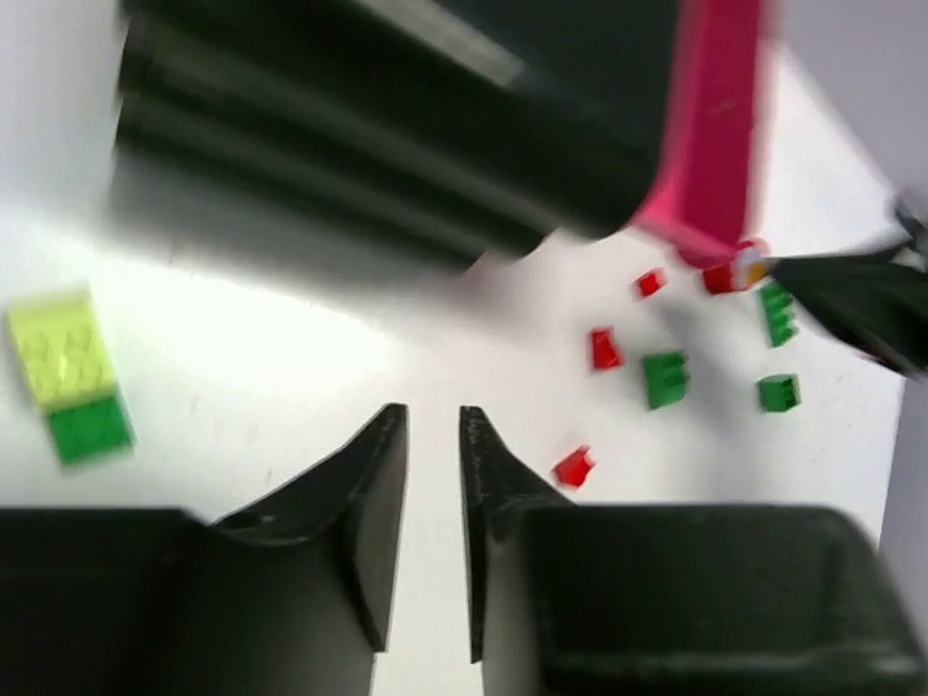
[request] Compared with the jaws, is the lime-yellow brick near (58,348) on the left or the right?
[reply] left
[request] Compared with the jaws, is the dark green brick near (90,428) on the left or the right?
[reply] left
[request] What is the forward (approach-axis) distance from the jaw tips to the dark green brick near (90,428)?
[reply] 5.9 centimetres
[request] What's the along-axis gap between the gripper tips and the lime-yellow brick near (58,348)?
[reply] 7.5 centimetres
